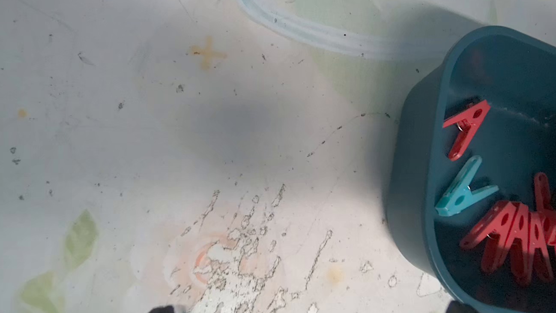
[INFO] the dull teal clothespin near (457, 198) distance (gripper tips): 172 mm
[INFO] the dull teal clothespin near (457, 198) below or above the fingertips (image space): above
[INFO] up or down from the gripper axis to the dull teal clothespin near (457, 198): down
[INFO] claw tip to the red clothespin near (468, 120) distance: 199 mm
